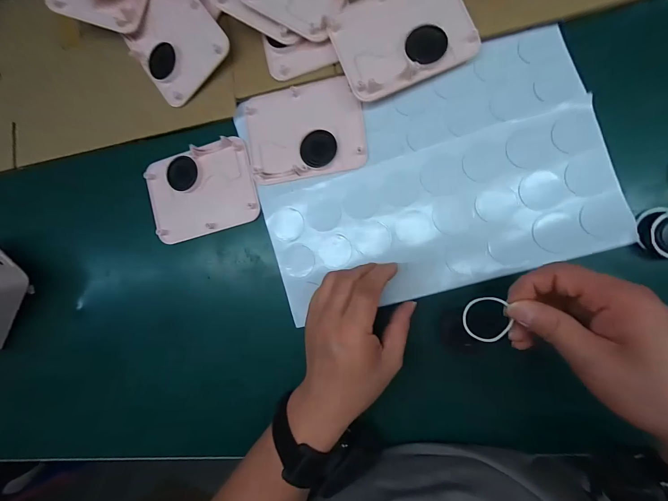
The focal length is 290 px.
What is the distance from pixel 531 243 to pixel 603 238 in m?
0.06

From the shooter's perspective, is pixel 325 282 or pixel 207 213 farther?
pixel 207 213

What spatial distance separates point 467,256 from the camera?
0.29 meters

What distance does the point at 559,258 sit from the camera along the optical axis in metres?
0.27

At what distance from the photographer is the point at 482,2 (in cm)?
34.1

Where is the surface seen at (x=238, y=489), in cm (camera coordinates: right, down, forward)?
(-9.0, 22.4, 27.3)

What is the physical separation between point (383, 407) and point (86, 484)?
1.17 meters

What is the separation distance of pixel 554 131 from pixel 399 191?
15.1 centimetres

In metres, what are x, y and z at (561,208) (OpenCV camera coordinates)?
(0.213, -0.040, 0.272)

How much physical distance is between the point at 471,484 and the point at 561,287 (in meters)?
0.18

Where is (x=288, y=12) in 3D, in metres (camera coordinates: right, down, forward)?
(-0.045, -0.234, 0.285)

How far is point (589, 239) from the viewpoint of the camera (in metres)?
0.27

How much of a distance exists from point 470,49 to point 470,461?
1.239 ft

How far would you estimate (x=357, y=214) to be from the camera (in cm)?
30.3

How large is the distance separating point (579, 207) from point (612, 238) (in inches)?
1.52

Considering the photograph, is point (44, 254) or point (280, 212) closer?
point (280, 212)

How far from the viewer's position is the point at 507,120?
27.9 centimetres

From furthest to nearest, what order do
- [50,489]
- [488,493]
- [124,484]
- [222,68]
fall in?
[124,484]
[50,489]
[222,68]
[488,493]

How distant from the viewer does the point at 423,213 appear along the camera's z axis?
0.29 meters

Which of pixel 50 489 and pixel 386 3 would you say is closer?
pixel 386 3

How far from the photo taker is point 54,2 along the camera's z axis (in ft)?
1.03

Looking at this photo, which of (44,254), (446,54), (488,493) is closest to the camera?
(488,493)

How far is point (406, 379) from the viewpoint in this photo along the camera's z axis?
0.28 meters
